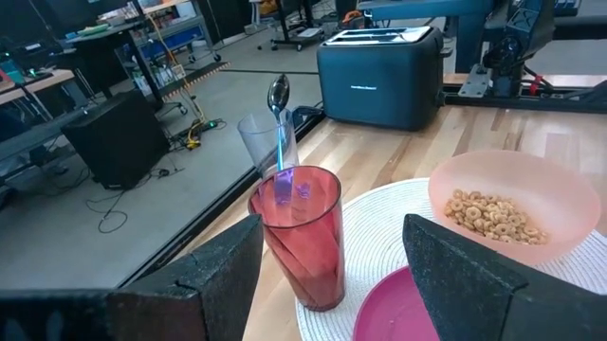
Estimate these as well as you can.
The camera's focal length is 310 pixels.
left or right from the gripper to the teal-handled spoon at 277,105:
left
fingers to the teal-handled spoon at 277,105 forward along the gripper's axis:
40.3 cm
